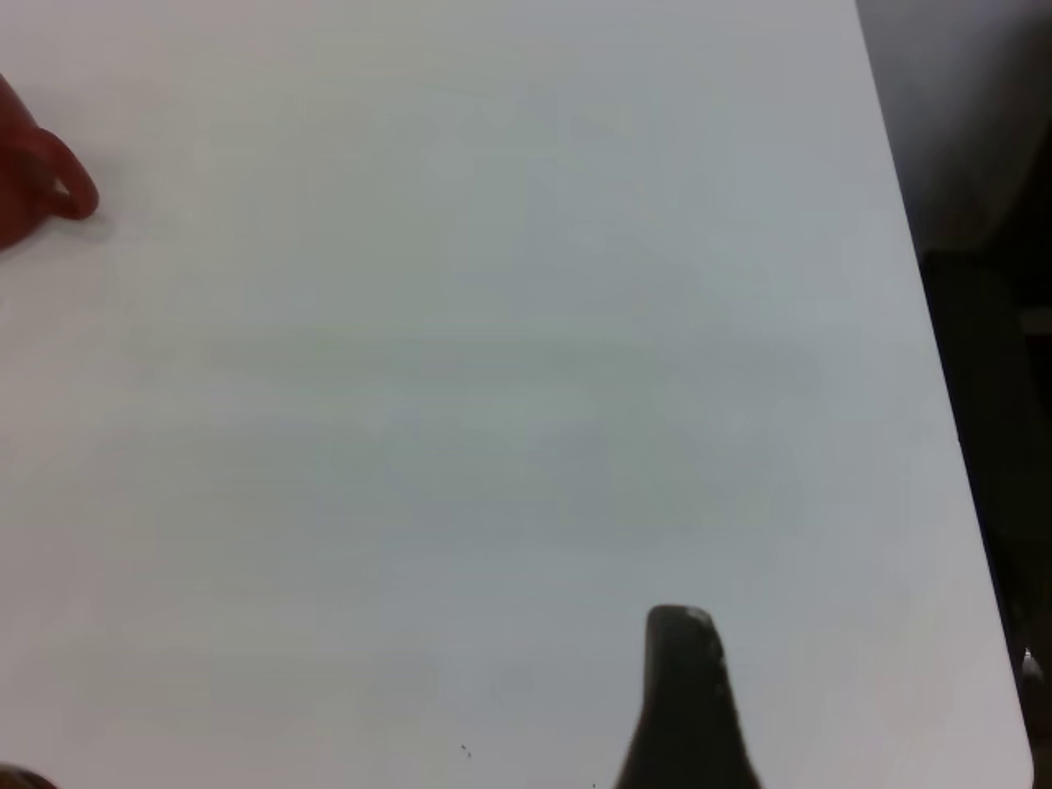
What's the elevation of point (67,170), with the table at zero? 5.9 cm
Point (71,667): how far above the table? 0.0 cm
